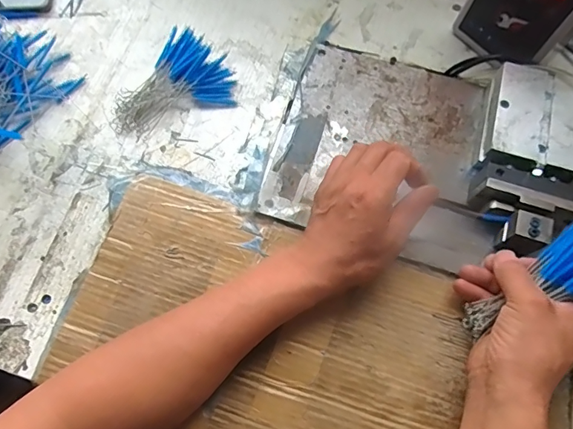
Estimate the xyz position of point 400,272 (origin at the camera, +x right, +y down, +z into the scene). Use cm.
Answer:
(10.8, 5.5, 41.6)

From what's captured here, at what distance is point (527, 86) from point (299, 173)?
0.250m

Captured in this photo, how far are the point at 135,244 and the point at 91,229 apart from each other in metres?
0.049

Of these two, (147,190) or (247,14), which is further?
(247,14)

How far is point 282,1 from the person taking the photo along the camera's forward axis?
553 millimetres

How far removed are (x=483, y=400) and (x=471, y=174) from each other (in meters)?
0.226

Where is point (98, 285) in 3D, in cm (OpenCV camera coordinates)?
(-18.1, 6.8, 39.7)

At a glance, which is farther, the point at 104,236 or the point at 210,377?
the point at 104,236

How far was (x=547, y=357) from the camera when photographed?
323 mm

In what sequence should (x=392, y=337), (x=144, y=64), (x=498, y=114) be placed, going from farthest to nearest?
(x=144, y=64) → (x=498, y=114) → (x=392, y=337)

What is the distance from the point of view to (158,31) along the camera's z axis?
523mm

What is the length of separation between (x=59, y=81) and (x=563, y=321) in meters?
0.545

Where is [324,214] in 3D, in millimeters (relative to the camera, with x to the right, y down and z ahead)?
(33, 0, 376)

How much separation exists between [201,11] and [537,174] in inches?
16.77

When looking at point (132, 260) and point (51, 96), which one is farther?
point (51, 96)

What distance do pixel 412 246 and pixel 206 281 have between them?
0.673 ft

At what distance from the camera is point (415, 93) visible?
0.496 meters

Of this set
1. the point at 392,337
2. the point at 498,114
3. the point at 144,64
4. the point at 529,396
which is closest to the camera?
the point at 529,396

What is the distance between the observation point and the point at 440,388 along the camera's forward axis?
1.275ft

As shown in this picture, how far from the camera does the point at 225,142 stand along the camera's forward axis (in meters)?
0.469

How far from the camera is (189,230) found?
0.422 m

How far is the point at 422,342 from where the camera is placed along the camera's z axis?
0.399m

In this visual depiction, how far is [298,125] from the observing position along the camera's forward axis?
18.51 inches
